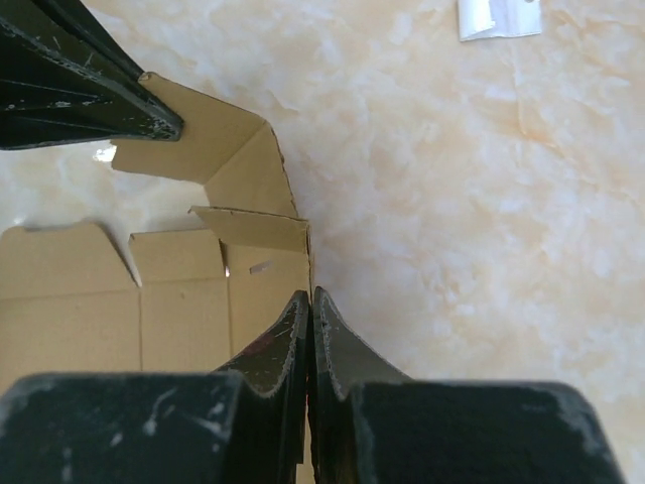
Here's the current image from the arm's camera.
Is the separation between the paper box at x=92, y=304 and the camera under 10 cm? no
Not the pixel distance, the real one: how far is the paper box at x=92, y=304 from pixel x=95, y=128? ~13.3 cm
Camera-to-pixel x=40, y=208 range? 26.2 cm from the camera.
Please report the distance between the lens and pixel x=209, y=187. 25.9 cm or so.
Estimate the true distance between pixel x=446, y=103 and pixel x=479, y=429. Straight line: 29.3 cm.
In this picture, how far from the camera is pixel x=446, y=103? The camera is 28.7 cm from pixel x=446, y=103.
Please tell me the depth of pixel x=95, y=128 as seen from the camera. 17.6 cm from the camera.
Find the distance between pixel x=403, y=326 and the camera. 27.4 cm or so.
